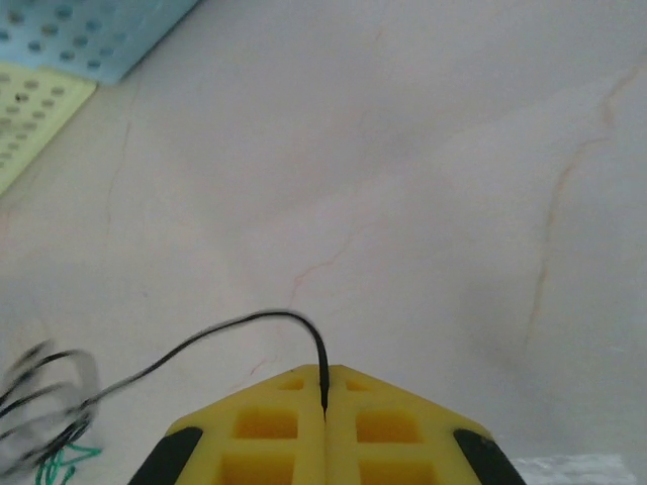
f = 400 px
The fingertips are 8.2 centimeters off the table.
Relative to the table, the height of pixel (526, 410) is 0.0 centimeters.
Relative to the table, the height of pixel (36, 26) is 6.3 centimeters.
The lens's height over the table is 16.2 centimeters.
